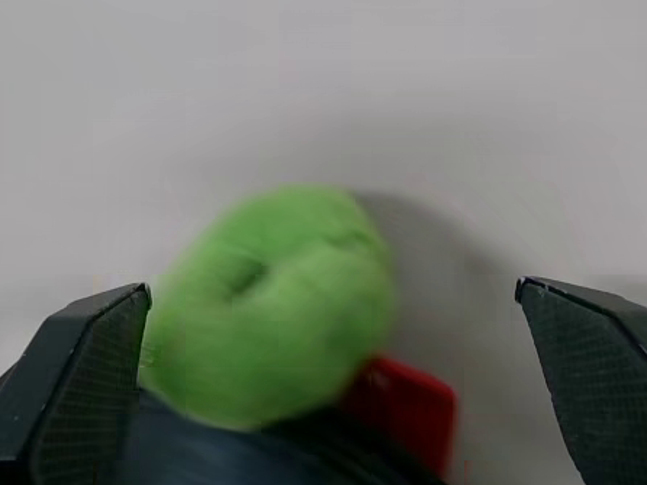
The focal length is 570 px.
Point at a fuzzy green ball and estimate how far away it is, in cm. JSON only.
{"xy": [272, 302], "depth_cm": 10.5}
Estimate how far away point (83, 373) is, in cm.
7.3
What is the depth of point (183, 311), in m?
0.11
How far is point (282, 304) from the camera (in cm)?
10.4
